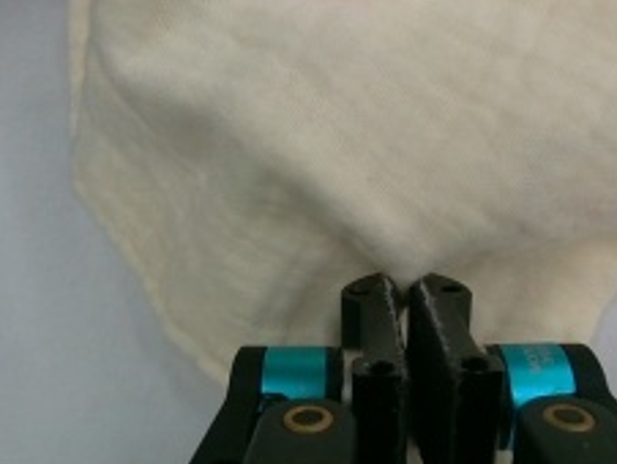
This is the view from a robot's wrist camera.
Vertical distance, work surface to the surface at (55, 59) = 0mm
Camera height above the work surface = 105mm
